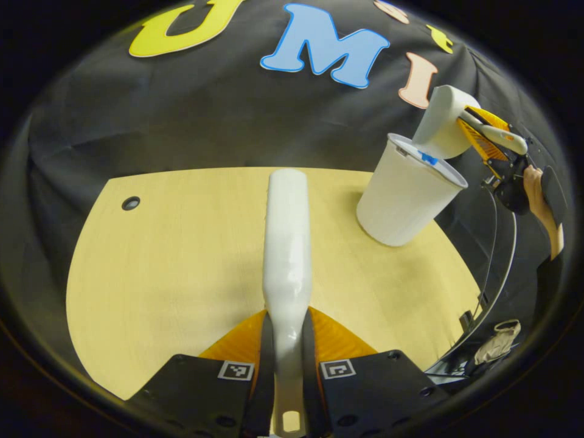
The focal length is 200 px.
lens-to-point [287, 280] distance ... 11.8 cm
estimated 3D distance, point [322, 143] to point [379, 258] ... 44.7 cm
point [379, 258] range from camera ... 44.1 cm
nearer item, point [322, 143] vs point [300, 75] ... Point [300, 75]
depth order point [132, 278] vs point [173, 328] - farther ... Point [132, 278]
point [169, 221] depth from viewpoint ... 38.4 cm
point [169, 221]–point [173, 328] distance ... 26.7 cm
